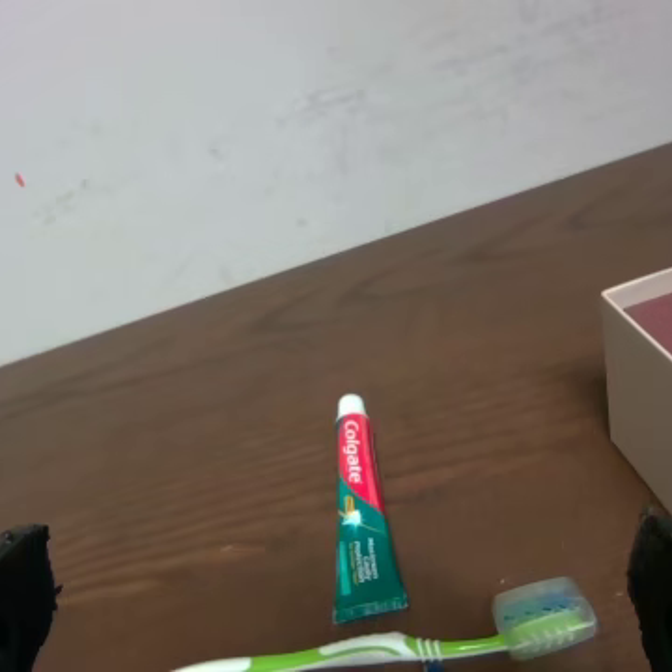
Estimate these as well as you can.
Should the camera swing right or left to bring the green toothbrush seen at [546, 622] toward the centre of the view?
Right
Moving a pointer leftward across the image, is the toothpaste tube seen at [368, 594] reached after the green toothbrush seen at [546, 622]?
Yes
